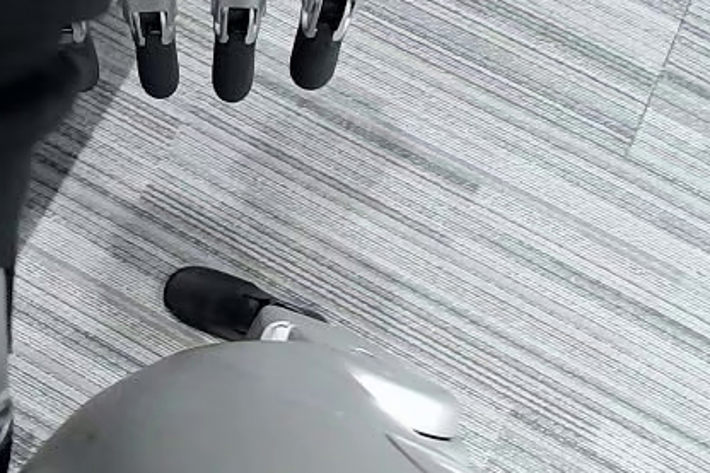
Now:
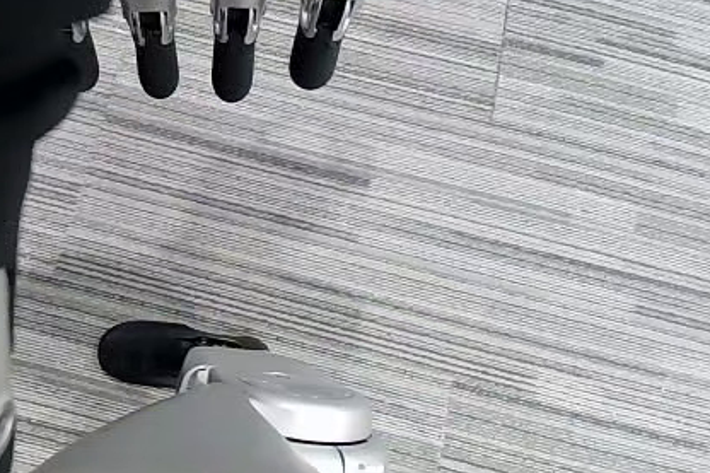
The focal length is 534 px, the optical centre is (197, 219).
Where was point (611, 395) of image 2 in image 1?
[672, 465]
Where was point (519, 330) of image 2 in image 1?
[595, 377]
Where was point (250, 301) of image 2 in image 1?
[322, 277]
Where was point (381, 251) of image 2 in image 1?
[472, 262]
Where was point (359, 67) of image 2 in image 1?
[498, 64]
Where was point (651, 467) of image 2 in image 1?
out of view
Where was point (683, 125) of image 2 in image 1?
out of view
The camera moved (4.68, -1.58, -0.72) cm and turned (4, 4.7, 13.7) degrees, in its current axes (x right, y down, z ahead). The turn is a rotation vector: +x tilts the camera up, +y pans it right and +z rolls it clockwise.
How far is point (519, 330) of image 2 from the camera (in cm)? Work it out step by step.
Same point in image 1: (595, 377)
Lens distortion: small
Corrected for the turn = (595, 377) rotated by (-4, -4.7, -13.7) degrees = (565, 317)
Parallax in x = 565 - 519 = 46 px
Pixels from centre = 565 - 197 = 368 px
Depth = (focal length * move right - pixels from centre * move ahead) / parallax = (534 * 4.68 - 368 * (-0.72)) / 46 = (2499.12 - (-264.96)) / 46 = 2764.08 / 46 = 60.1 cm
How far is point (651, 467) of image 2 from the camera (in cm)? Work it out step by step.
Same point in image 1: out of view, so can't triangulate
Depth: about 57.5 cm
